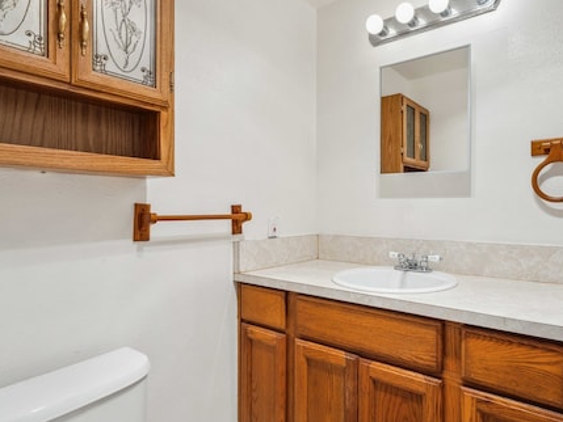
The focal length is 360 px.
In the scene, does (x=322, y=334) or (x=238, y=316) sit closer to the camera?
(x=322, y=334)

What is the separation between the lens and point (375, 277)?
64.6 inches

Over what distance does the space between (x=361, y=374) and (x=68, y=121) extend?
48.7 inches

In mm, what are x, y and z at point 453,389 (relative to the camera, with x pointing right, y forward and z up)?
(515, 1028, -533)

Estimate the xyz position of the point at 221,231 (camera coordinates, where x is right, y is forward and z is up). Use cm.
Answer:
(-25, 162, -9)

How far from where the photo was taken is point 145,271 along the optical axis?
1.38m

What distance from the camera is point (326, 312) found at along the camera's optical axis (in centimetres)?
133

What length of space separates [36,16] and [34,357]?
916mm

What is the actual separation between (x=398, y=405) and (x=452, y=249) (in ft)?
2.35

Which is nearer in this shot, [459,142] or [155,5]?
[155,5]

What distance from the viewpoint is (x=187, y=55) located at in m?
1.49

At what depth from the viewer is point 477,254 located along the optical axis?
1467 mm

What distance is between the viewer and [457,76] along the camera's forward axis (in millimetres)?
1518

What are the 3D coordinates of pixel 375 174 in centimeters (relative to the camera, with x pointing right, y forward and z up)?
(49, 181, 19)

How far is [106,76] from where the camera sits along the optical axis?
109 cm

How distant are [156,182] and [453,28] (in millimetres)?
1424

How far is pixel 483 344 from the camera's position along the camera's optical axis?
97cm

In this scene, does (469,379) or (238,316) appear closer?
(469,379)

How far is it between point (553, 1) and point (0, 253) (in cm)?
203

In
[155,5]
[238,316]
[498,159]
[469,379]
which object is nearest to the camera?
[469,379]

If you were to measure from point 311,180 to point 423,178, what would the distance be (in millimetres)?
638

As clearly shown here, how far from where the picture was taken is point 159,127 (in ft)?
4.01

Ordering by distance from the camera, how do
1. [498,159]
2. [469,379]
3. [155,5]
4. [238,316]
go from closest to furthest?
[469,379] < [155,5] < [498,159] < [238,316]
